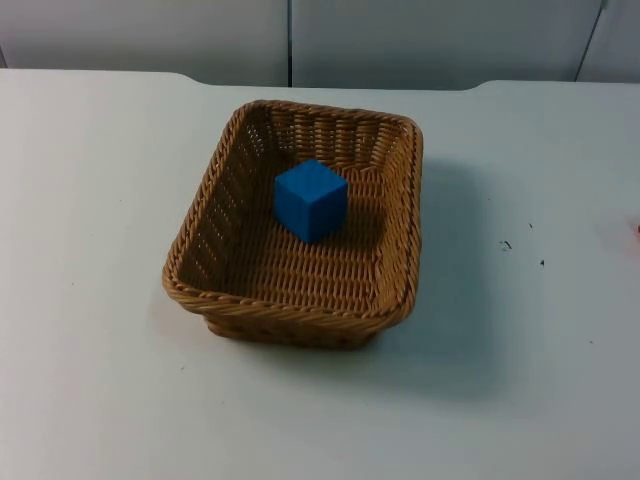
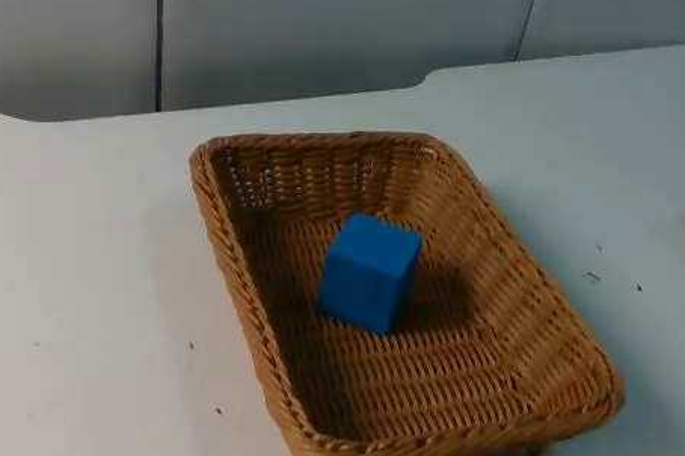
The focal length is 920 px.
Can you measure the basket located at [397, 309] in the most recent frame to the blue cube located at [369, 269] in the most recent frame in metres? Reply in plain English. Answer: From the basket located at [397, 309] in the most recent frame to the blue cube located at [369, 269] in the most recent frame it is 0.036 m.
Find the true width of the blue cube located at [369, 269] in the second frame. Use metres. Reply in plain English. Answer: To fit around the blue cube located at [369, 269] in the second frame, the fingers should spread 0.054 m.
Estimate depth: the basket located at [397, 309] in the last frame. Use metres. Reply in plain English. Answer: In camera coordinates, the basket located at [397, 309] in the last frame has a depth of 0.581 m.
